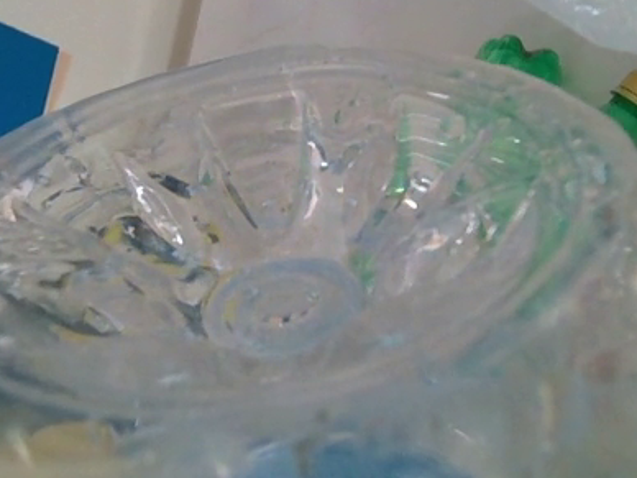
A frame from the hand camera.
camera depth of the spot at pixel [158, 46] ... 0.839 meters
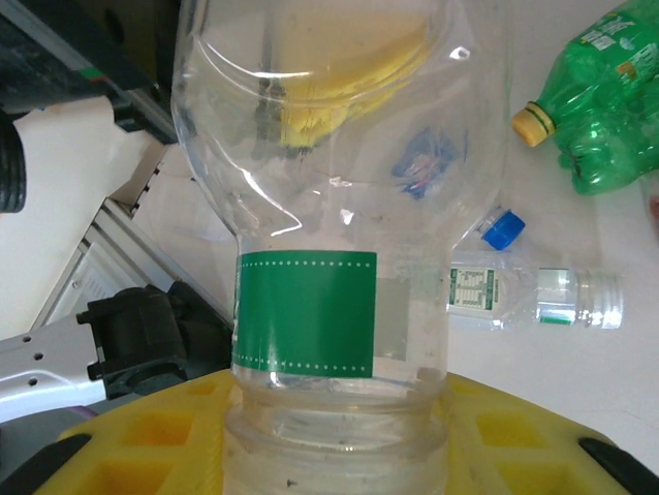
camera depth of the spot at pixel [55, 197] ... 0.548 meters
